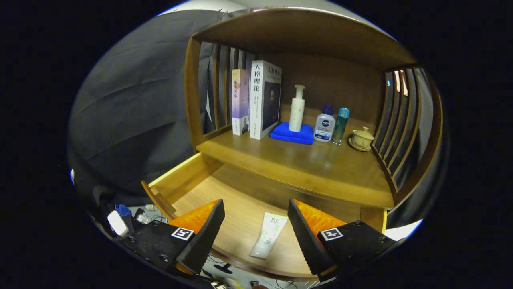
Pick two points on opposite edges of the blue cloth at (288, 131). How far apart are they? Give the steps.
True size ≈ 12.3 cm
Endpoints: (273, 130), (312, 135)
Size in the image = √((312 − 273)² + (135 − 130)²) = 39 px
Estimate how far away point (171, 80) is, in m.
0.57
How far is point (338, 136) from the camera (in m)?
0.37
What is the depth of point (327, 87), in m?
0.38
